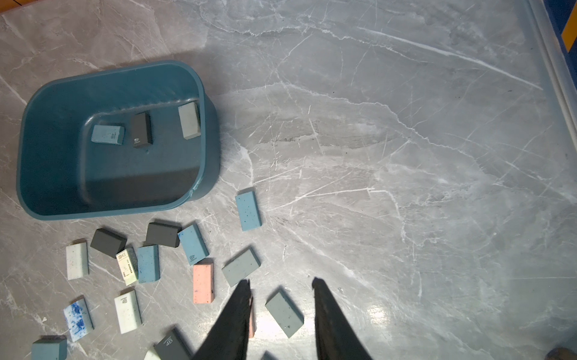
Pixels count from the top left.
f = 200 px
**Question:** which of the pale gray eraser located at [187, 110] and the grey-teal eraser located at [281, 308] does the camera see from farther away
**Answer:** pale gray eraser

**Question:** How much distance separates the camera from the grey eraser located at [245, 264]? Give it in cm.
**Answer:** 25.7

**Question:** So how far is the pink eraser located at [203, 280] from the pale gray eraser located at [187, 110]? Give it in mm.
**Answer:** 217

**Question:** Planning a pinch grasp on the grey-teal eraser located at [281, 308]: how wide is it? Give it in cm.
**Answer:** 2.9

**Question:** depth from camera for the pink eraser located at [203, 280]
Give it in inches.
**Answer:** 10.3

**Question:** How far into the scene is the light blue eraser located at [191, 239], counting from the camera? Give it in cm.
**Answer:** 26.8

